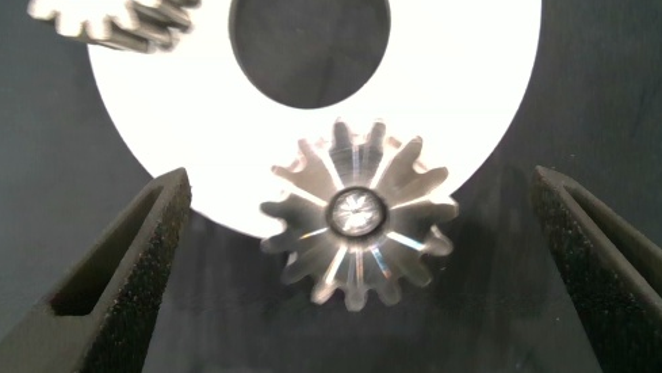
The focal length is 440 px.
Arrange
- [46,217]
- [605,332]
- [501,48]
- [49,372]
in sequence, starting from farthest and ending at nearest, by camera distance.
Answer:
[46,217] → [501,48] → [605,332] → [49,372]

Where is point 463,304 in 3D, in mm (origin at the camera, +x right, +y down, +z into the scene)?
(46, 41, 154)

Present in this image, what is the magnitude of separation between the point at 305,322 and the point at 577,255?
9.2 cm

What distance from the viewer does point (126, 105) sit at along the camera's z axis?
0.452ft

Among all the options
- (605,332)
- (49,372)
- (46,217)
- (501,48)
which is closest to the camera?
(49,372)

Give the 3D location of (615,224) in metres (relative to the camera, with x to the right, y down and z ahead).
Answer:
(0.064, 0.009, 0.100)

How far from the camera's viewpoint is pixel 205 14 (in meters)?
0.136

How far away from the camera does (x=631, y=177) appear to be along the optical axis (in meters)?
0.145

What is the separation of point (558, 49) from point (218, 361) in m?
0.158

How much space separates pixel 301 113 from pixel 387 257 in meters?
0.056

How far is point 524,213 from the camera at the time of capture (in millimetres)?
148

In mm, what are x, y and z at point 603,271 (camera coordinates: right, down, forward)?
(57, 18, 92)

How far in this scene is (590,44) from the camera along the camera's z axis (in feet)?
0.457

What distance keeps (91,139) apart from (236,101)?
55mm

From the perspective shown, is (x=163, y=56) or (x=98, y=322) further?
(x=163, y=56)

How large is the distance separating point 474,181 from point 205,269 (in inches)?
3.87

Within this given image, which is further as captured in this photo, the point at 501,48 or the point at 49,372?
the point at 501,48

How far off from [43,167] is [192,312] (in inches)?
2.91

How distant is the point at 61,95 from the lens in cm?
14.8

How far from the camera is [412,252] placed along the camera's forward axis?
0.343 ft

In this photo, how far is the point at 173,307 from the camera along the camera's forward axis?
0.520 feet

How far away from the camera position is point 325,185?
0.362 ft
